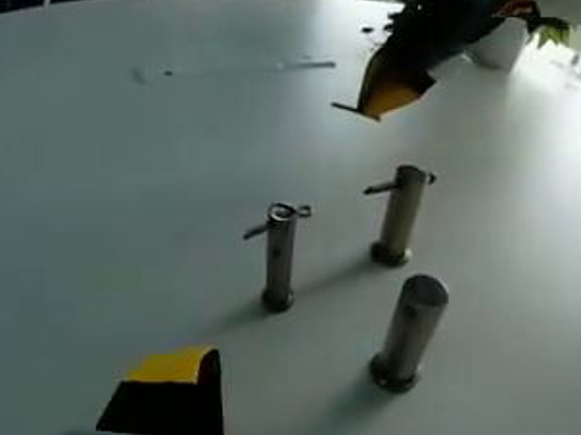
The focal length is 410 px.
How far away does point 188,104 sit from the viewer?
41.3cm

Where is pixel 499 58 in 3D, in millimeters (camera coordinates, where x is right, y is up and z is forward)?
(422, 338, 720)

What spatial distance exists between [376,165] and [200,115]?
0.183m

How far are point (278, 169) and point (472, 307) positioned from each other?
0.612 feet

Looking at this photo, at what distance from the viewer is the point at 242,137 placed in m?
0.372

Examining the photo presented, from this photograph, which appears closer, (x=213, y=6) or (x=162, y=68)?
(x=162, y=68)

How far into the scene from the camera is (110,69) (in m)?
0.468

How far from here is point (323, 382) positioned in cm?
18.9

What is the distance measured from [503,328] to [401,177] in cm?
11.2

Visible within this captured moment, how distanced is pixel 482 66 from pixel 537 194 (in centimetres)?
52.1

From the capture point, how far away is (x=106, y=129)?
356mm

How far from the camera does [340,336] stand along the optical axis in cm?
21.2

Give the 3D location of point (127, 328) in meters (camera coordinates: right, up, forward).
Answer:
(-0.092, -0.059, 0.203)

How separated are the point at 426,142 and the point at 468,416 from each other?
0.997 ft

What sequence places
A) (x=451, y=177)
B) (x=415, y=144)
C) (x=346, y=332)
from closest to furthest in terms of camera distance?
(x=346, y=332) < (x=451, y=177) < (x=415, y=144)

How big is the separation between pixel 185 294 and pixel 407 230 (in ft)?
0.459

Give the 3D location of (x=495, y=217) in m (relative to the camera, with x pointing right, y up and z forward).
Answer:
(0.170, -0.002, 0.308)

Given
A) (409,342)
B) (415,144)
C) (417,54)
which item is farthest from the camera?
(415,144)

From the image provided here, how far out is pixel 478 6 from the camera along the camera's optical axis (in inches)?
8.69

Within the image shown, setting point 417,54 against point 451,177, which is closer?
point 417,54

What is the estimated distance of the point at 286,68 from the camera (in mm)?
538

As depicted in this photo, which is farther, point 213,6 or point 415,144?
point 213,6

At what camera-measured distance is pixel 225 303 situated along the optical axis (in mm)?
224
